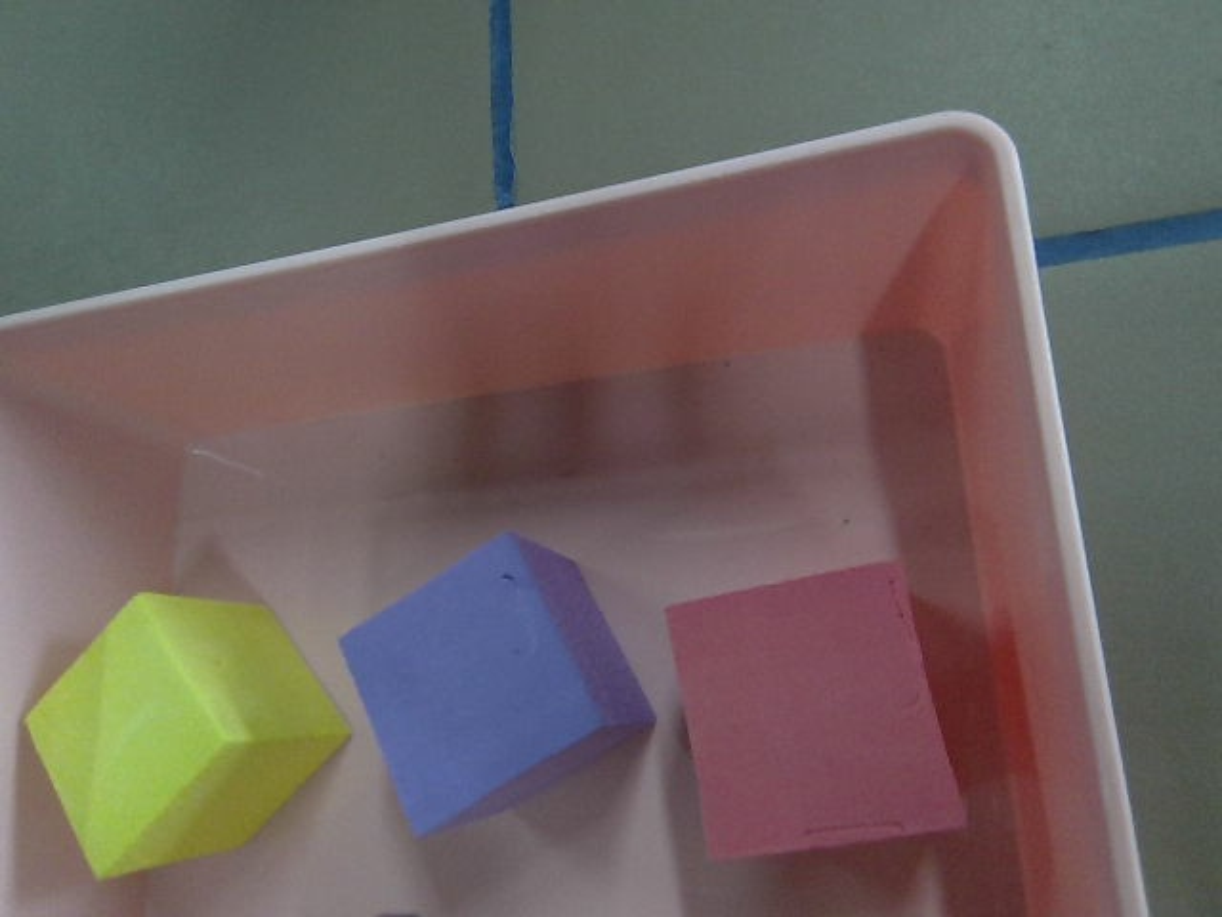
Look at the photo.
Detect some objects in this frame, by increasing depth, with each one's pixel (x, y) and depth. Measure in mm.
- red cube: [812, 723], 216 mm
- blue cube: [503, 677], 240 mm
- yellow cube: [186, 723], 269 mm
- pink plastic bin: [781, 363], 302 mm

